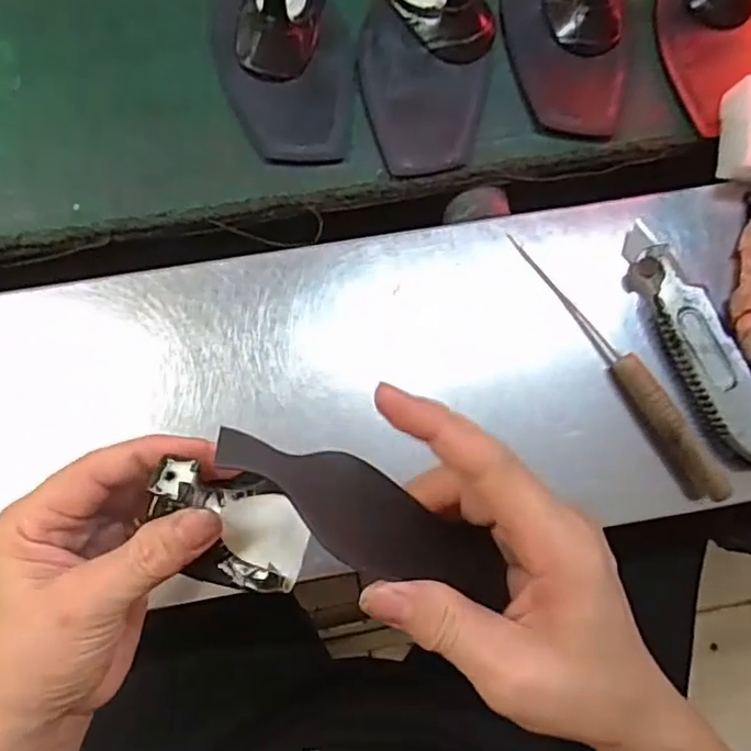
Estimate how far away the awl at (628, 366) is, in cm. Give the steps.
Edge pixels: (512, 235), (715, 501)
Physical size ≈ 19.8 cm
Size in pixels = √((715 − 512)² + (501 − 235)²) = 335 px
Focal length ≈ 670 px
Distance = focal length × physical size / size in pixels = 670 × 19.8 / 335 = 39.6 cm
